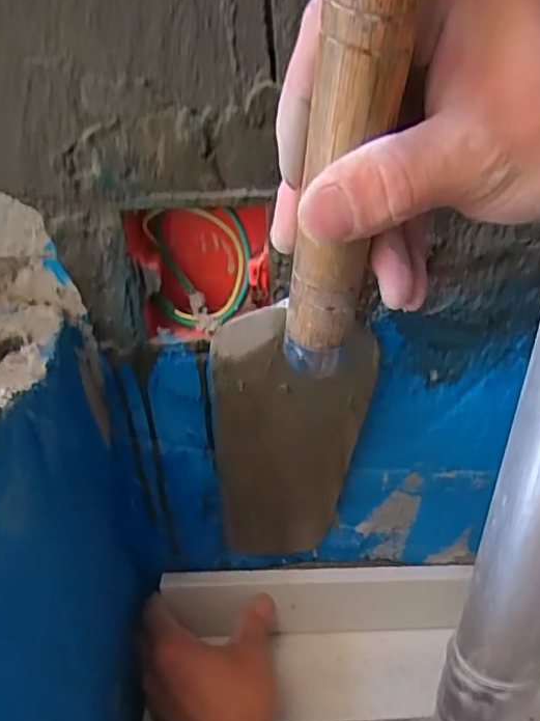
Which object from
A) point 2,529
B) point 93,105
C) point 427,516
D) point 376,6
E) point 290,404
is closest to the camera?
point 376,6

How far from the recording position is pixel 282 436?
1.256 ft

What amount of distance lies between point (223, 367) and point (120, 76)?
0.457 ft

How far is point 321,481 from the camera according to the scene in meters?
0.41

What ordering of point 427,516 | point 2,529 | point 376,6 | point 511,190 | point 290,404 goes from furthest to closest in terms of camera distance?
1. point 427,516
2. point 290,404
3. point 2,529
4. point 511,190
5. point 376,6

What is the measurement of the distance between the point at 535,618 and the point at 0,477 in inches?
9.71

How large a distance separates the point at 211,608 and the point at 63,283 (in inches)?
10.01

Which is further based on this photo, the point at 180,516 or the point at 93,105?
the point at 180,516

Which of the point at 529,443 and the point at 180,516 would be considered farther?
the point at 180,516

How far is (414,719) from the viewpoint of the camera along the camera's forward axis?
1.283 feet

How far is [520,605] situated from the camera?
25.3cm

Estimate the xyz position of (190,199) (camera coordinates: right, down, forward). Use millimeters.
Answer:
(-39, -75, 346)

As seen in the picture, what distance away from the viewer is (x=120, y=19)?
0.32 meters

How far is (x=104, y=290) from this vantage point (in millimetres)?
366

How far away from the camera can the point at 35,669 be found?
261mm

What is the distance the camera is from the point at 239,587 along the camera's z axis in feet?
1.44

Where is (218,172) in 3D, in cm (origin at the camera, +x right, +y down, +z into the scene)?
(-2.4, -8.7, 34.2)

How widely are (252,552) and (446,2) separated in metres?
0.35

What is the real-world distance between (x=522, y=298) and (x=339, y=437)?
13.8 centimetres

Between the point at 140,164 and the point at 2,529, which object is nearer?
the point at 2,529

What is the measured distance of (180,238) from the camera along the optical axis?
1.313ft

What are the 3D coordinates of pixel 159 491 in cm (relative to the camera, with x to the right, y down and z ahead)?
(-7.8, 9.6, 42.1)
